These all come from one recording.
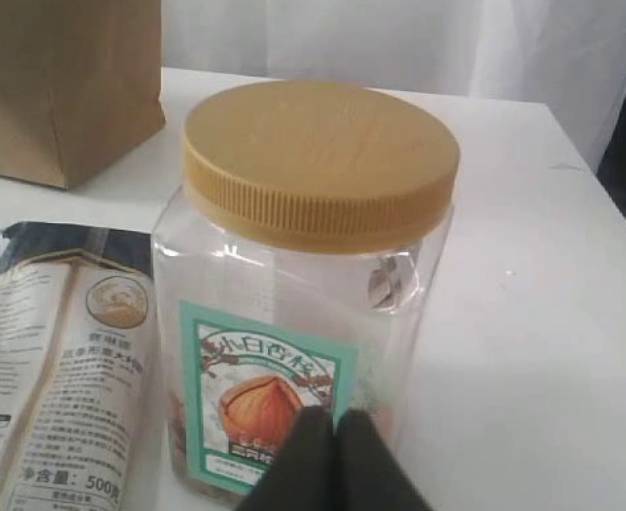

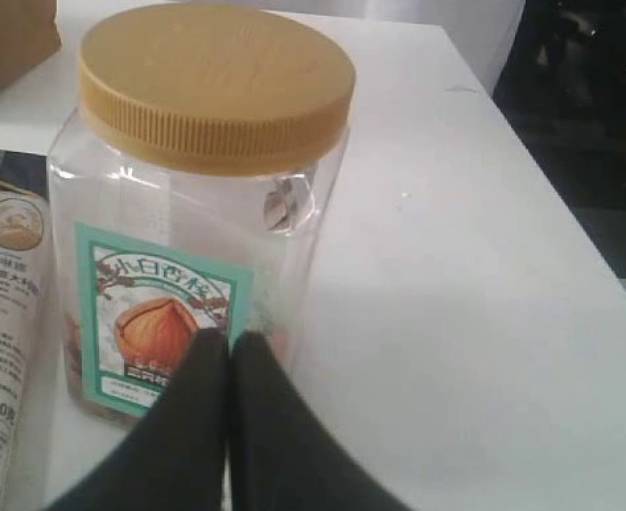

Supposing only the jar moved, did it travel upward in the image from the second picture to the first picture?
no
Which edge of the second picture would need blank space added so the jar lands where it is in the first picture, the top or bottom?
top
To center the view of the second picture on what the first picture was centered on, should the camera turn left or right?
left
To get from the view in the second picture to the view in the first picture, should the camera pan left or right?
left
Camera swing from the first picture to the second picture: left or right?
right
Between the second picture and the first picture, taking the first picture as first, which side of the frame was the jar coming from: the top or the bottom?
the bottom
